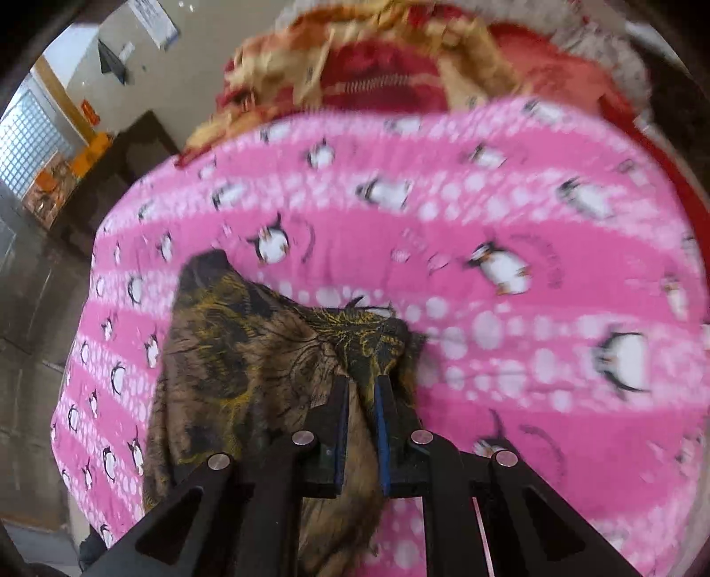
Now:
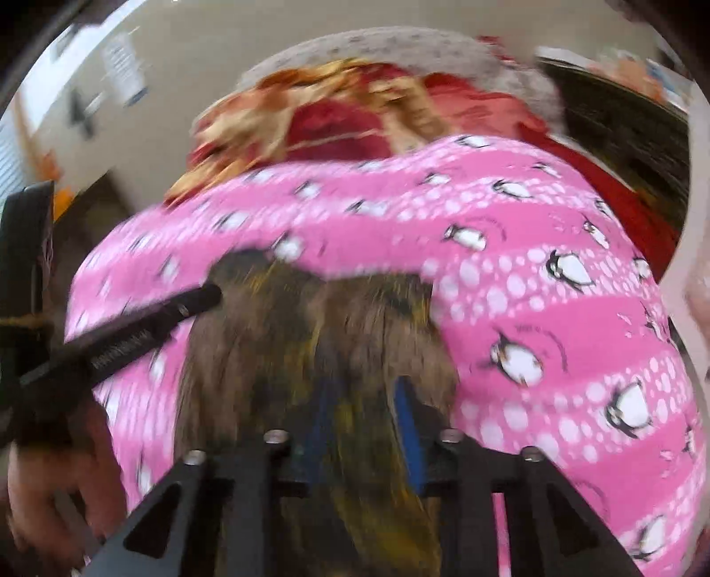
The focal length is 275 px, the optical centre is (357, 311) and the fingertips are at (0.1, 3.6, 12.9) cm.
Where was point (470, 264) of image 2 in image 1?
[492, 316]
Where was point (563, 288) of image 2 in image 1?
[604, 392]
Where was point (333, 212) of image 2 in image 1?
[339, 194]
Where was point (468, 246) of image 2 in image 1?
[499, 285]
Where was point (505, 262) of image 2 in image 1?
[542, 327]
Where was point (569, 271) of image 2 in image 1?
[625, 366]
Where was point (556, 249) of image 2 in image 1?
[619, 323]
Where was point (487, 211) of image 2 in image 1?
[541, 230]
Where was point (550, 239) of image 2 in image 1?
[616, 302]
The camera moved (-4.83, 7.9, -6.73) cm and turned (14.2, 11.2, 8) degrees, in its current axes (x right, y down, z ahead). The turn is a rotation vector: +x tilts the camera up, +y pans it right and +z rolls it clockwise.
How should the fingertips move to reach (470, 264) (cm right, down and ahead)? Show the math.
Same point in image 1: (492, 316)
Lens distortion: small
Corrected for the turn = (492, 316) rotated by (-14.2, -11.2, -8) degrees = (437, 368)
Shift in y = 368 - 264 = 104 px
Pixels from centre = 368 - 311 = 57 px
Depth = (focal length * move down - pixels from centre * move ahead) / shift = (275 * 7.9 - 57 * (-6.73)) / 104 = (2172.5 - (-383.61)) / 104 = 2556.11 / 104 = 24.6 cm
Right of the camera ~ 10.8 cm
Down from the camera ~ -4.5 cm
Offset = (right, down, depth) - fingertips = (10.8, -4.5, 24.6) - (0.1, 3.6, 12.9) = (10.7, -8.1, 11.7) cm
Between the fingers? no
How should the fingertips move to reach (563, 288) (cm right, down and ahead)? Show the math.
Same point in image 1: (604, 392)
Lens distortion: too large to triangulate
Depth by eye ~ 19.7 cm
Right of the camera ~ 18.7 cm
Down from the camera ~ -2.1 cm
Offset = (right, down, depth) - fingertips = (18.7, -2.1, 19.7) - (0.1, 3.6, 12.9) = (18.6, -5.7, 6.8) cm
Between the fingers? no
